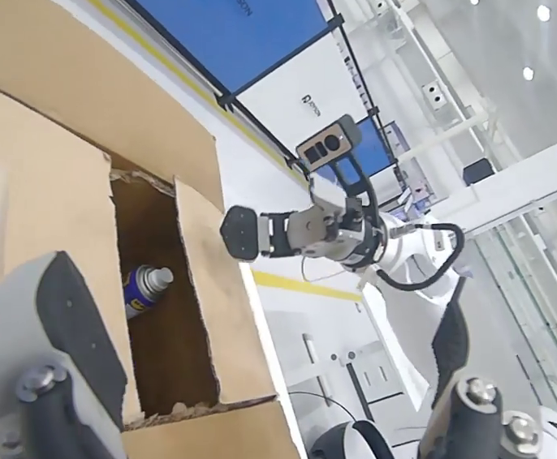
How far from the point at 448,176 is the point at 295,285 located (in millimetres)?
4473

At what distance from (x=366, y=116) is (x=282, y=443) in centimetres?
417.4

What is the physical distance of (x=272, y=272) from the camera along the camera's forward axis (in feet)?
9.180

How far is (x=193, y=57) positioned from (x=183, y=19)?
317mm

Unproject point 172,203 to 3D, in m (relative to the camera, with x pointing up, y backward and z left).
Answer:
(0.029, -0.424, 0.115)

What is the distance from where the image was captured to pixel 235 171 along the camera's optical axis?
10.021 feet

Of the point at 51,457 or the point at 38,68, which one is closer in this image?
the point at 51,457

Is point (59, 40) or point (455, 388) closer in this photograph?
point (455, 388)

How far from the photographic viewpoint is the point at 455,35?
6239 millimetres

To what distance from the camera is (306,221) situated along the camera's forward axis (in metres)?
0.397

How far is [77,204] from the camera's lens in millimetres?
279

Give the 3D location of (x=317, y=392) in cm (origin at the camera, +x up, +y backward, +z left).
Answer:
(-104.9, -241.4, -25.7)

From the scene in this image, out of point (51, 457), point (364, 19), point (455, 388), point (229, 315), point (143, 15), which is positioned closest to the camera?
point (51, 457)

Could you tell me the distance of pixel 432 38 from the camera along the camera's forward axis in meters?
6.404

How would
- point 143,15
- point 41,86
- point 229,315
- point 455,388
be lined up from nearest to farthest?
point 455,388
point 41,86
point 229,315
point 143,15

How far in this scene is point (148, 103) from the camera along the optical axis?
1.380ft

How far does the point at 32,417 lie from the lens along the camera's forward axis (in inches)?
2.56

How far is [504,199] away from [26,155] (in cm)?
634.3

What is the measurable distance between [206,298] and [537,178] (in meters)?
6.309

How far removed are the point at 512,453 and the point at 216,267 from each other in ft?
1.114

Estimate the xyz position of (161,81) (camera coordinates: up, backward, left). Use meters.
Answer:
(0.955, -2.544, 0.750)

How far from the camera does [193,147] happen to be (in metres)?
0.479

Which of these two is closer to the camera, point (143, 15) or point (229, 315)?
point (229, 315)
